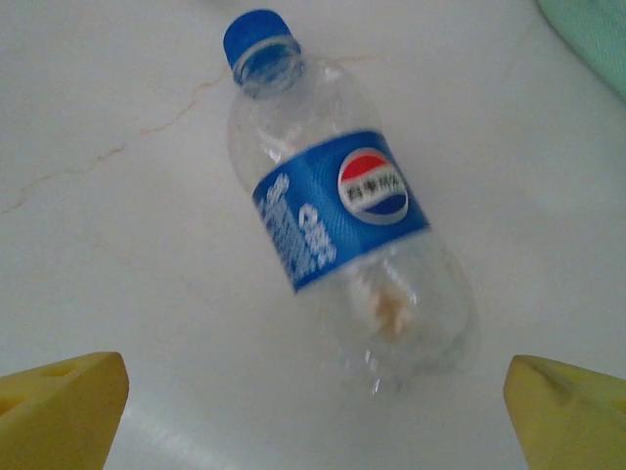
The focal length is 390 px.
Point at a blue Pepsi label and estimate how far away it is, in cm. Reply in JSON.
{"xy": [337, 201], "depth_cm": 12.5}
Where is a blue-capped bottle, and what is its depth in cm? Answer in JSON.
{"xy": [366, 263], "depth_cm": 12.2}
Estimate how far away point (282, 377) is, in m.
0.181
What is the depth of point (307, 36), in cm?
19.1
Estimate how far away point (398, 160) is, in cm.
18.0
